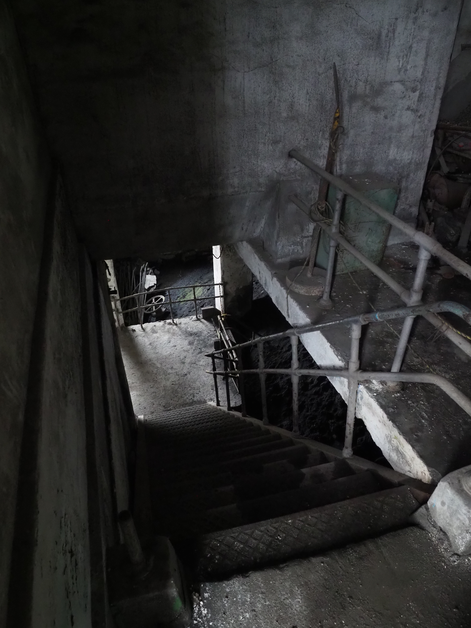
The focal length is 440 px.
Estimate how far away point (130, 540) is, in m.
1.389
